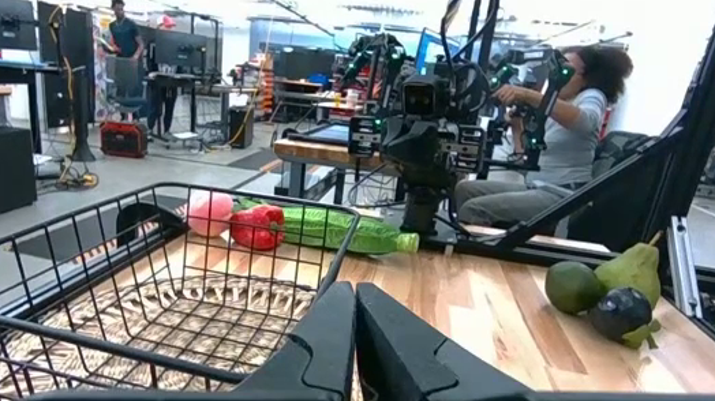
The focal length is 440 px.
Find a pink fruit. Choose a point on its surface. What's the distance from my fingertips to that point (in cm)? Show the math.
Where the fingertips would meet: pixel (362, 304), depth ≈ 11.0 cm
Pink fruit: pixel (210, 208), depth ≈ 66.8 cm
Ahead = object depth - fingertip depth = 66.8 - 11.0 = 55.8 cm
Right of the fingertips ≈ -17.6 cm
Down from the fingertips ≈ -4.8 cm
Total distance = sqrt(ahead^2 + right^2 + down^2) = sqrt(55.8^2 + (-17.6)^2 + (-4.8)^2) = 58.7 cm
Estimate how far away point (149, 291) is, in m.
0.512
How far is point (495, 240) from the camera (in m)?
0.737
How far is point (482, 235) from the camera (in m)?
0.756
